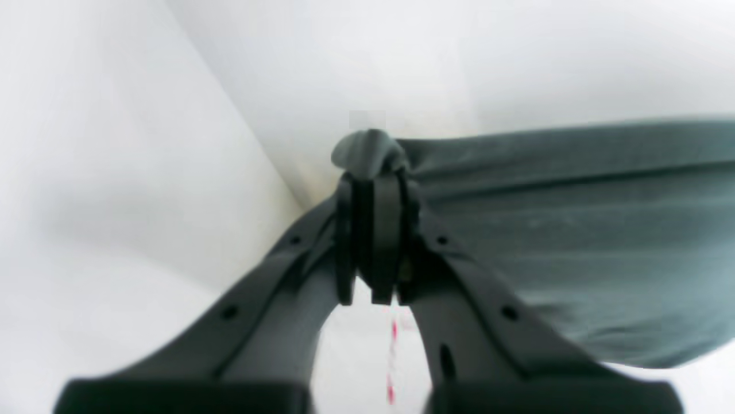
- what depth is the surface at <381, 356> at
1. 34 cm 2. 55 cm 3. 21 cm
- 2.
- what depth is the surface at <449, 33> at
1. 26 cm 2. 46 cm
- 2.
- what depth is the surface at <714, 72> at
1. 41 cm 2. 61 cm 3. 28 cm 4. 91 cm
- 1.
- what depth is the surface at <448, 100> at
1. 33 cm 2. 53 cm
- 2.
